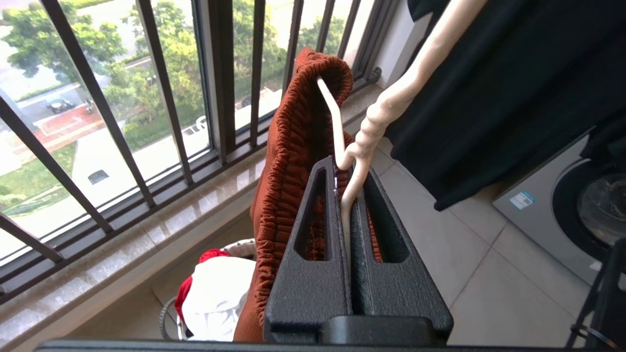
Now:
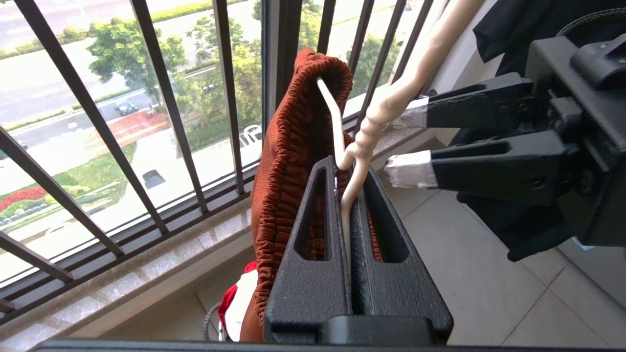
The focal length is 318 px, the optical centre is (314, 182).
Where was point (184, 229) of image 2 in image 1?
[130, 226]
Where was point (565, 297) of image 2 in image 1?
[506, 253]
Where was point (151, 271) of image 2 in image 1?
[98, 273]
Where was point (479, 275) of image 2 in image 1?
[430, 242]
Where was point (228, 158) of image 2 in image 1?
[173, 150]
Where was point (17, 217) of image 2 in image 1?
out of view
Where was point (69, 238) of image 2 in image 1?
out of view
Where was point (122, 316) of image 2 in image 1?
[70, 325]
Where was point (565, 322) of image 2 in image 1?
[506, 275]
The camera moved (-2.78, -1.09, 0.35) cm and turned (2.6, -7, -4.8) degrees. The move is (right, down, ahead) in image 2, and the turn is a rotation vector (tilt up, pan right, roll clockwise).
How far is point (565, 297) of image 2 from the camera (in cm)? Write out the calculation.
In image 1: (506, 253)
Lens distortion: small
With the camera's turn undone = (506, 253) rotated by (-2.6, 7, 4.8) degrees = (558, 295)
Parallax in x = 558 - 565 = -7 px, too small to triangulate
Estimated depth ≈ 127.7 cm
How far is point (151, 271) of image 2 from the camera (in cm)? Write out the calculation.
In image 1: (98, 273)
Lens distortion: small
With the camera's turn undone = (98, 273) rotated by (-2.6, 7, 4.8) degrees = (142, 266)
Parallax in x = 142 - 151 = -9 px, too small to triangulate
Estimated depth ≈ 78.7 cm
